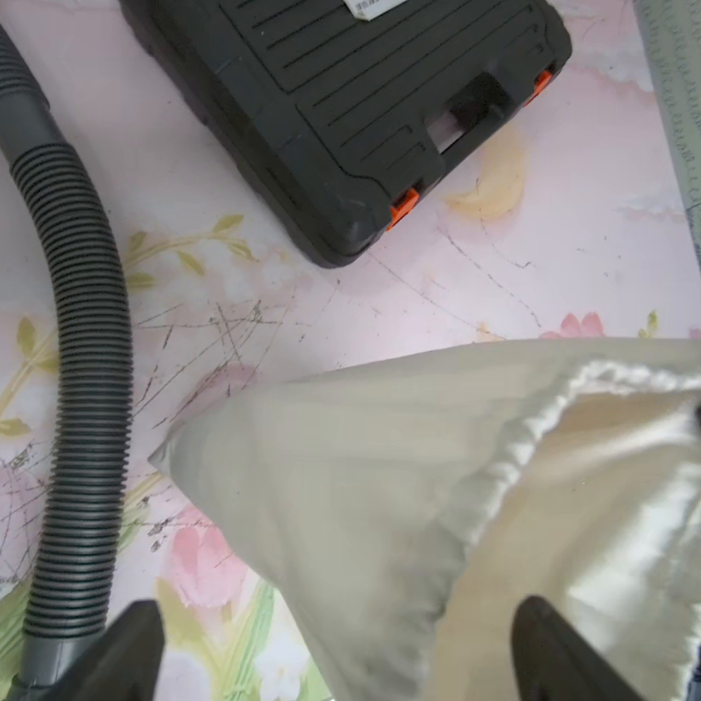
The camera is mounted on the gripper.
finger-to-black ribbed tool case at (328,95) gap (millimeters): 372
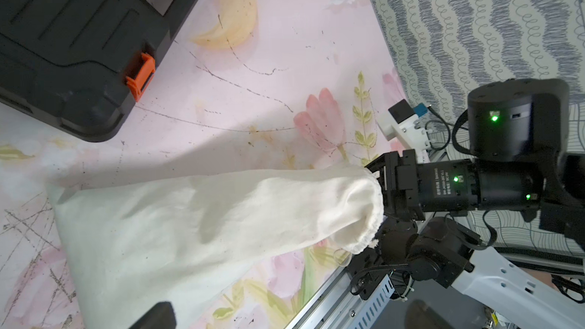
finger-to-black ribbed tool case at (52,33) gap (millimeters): 264
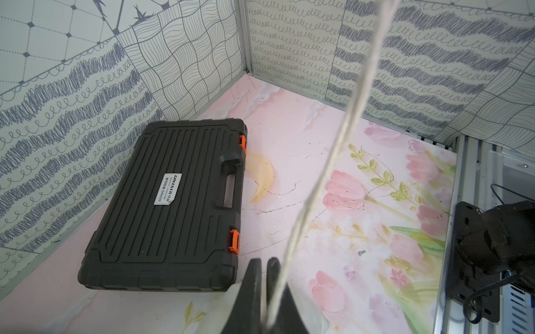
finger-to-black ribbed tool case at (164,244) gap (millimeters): 317
